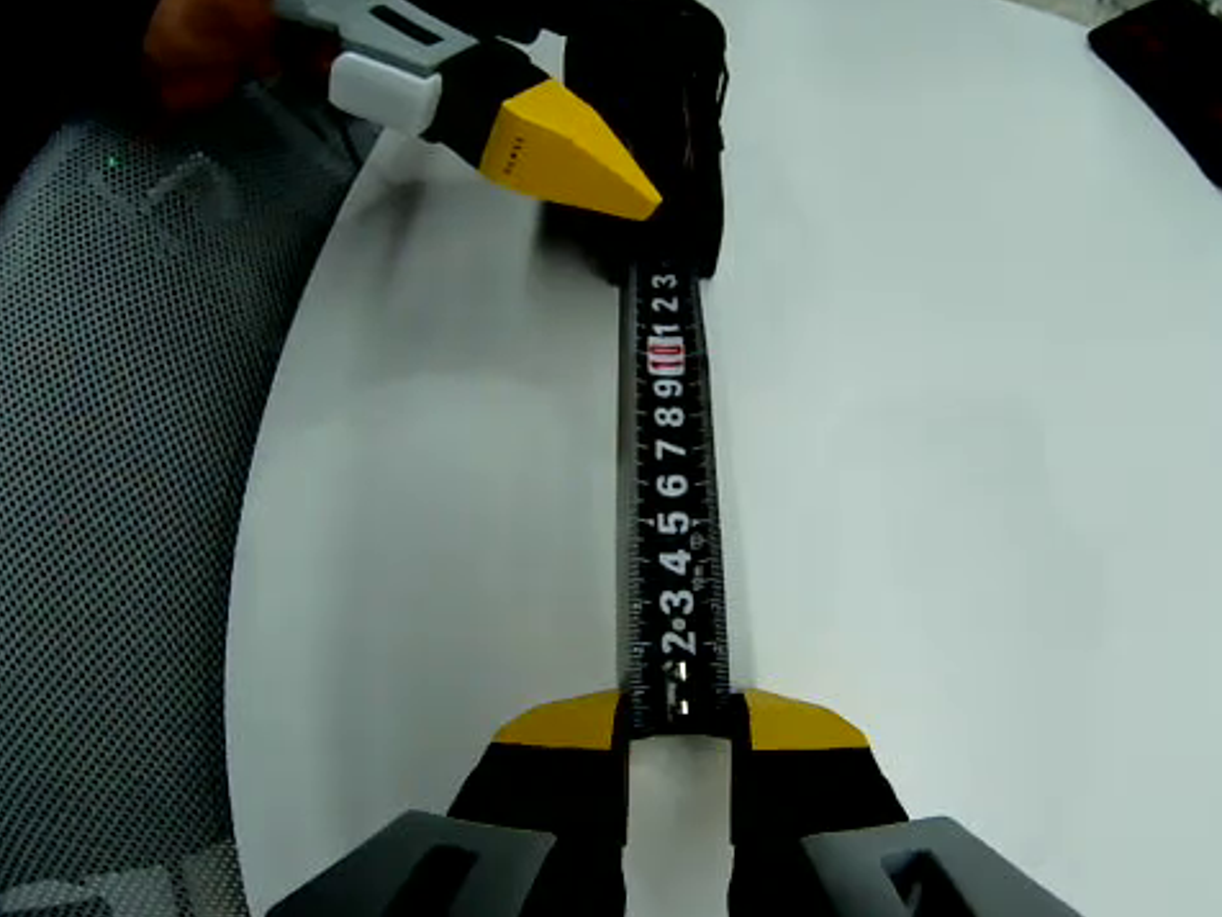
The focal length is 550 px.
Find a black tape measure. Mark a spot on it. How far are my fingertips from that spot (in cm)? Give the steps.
Where the fingertips would meet: at (696, 670), depth ~ 12.5 cm
Black tape measure: at (679, 679), depth ~ 10.8 cm
Forward = object depth - fingertip depth = 10.8 - 12.5 = -1.7 cm
Right of the fingertips ~ -0.4 cm
Down from the fingertips ~ -0.6 cm
Straight-line distance = sqrt(forward**2 + right**2 + down**2) = sqrt((-1.7)**2 + (-0.4)**2 + (-0.6)**2) = 1.8 cm
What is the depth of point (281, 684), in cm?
12.6
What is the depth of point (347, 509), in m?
0.150
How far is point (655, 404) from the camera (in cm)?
14.0
